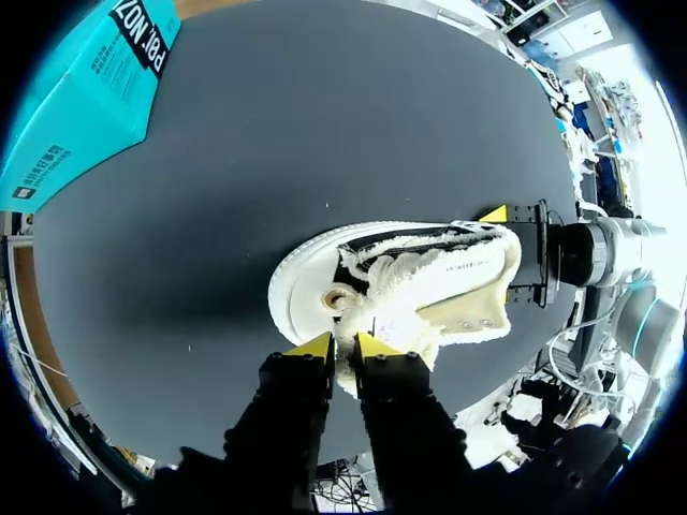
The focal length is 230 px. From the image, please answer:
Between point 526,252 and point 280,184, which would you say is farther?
point 526,252

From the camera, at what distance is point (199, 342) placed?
0.570 feet

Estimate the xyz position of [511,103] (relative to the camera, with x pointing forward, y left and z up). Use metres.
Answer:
(0.265, -0.306, 0.275)

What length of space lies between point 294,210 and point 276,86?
137mm

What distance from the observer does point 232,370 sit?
0.183 meters

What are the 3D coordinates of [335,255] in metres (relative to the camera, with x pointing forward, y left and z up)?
(0.172, 0.008, -0.003)

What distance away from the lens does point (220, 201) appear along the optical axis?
17.6 centimetres

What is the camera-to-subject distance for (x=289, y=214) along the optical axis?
19.1 cm

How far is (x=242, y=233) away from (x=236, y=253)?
0.018 meters

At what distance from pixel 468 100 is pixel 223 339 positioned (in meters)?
0.421

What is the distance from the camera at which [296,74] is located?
183 millimetres

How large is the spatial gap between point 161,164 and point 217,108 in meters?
0.079

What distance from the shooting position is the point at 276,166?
0.609ft

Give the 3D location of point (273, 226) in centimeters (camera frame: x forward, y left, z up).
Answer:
(18.8, 6.2, 2.2)

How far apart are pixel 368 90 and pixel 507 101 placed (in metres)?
0.289

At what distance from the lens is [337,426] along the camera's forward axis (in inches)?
8.38

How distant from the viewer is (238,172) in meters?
0.178

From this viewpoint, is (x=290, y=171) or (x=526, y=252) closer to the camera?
(x=290, y=171)

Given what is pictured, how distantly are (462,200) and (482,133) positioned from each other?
0.118 meters

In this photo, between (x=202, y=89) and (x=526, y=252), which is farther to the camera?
(x=526, y=252)

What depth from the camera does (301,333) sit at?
0.570 ft
